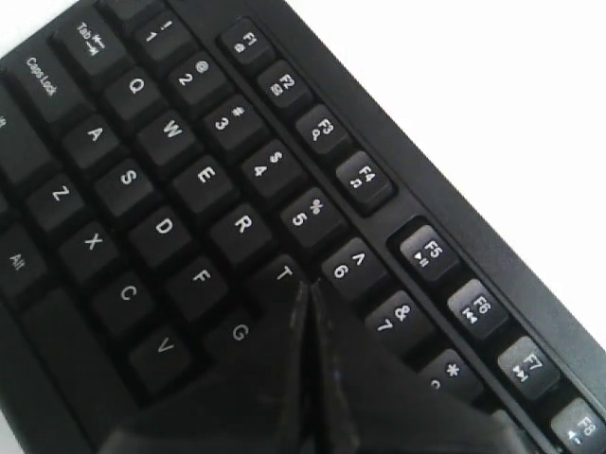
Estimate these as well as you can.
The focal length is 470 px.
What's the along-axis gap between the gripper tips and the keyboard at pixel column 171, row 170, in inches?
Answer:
1.5 inches
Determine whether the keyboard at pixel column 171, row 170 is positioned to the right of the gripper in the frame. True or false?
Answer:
false
